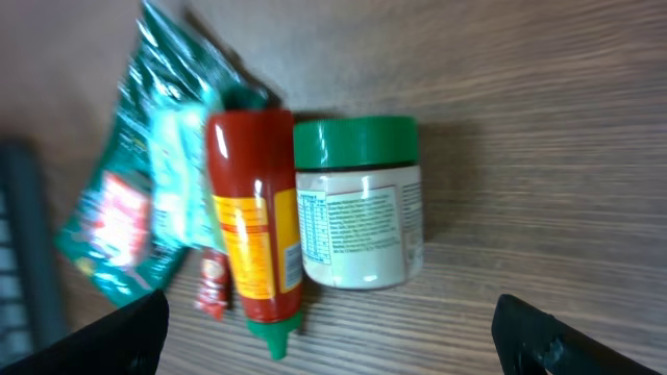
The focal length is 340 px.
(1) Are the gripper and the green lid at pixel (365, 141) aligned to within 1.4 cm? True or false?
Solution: False.
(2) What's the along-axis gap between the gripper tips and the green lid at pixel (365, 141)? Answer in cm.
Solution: 7.7 cm.
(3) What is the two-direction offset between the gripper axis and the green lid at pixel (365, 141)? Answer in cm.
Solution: Right by 1.6 cm / up by 2.6 cm.
